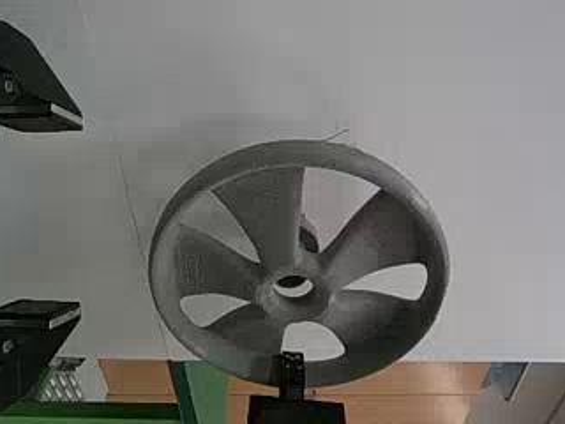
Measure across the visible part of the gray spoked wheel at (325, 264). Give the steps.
Physical size ≈ 27.5 cm
Edge pixels: (150, 264), (447, 264)
Size in the image = 447 - 150 = 297 px
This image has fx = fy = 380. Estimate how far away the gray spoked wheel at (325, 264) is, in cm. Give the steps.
Distance = focal length · physical size / size in the image = 380 · 27.5 / 297 = 35.2 cm
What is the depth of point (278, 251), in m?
0.353
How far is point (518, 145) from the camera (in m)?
0.412
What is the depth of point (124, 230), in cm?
50.3
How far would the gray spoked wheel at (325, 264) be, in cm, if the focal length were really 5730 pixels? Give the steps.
Distance = focal length · physical size / size in the image = 5730 · 27.5 / 297 = 530.6 cm
